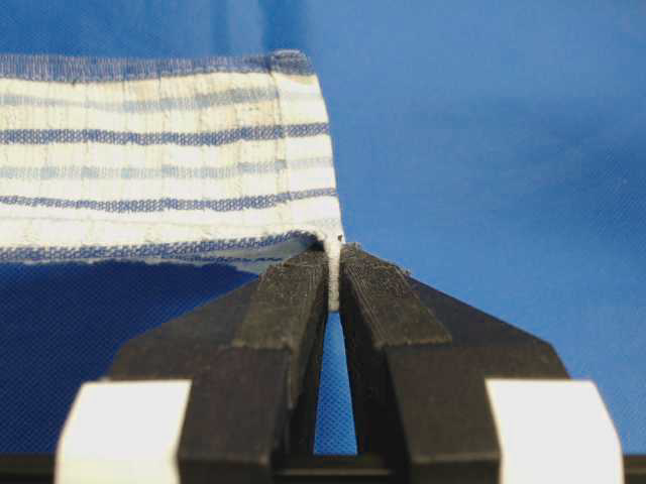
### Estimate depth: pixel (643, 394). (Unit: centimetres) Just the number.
24.6

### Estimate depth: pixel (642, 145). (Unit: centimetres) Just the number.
27.4

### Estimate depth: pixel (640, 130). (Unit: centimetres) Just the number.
27.6

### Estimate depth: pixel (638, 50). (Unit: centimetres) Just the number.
28.7

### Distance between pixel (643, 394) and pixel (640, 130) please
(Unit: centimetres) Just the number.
11.2

